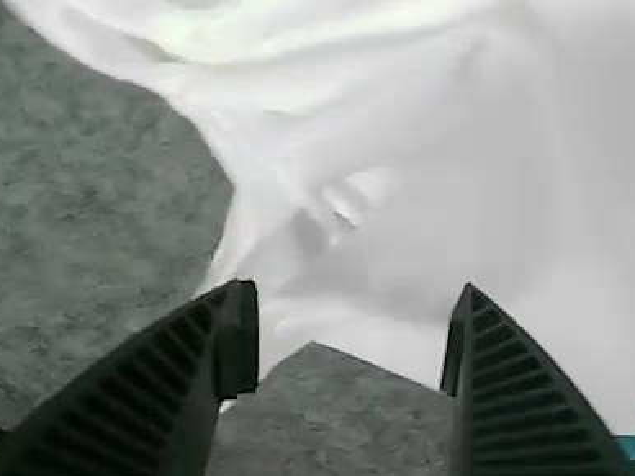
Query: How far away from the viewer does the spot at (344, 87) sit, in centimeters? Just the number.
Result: 16.0
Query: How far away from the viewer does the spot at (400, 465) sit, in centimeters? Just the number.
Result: 23.5
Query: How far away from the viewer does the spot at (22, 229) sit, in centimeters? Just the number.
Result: 19.2
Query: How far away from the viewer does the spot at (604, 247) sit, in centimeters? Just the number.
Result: 18.1
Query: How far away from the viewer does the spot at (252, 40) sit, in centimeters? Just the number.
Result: 15.6
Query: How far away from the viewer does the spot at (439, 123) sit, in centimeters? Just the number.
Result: 16.4
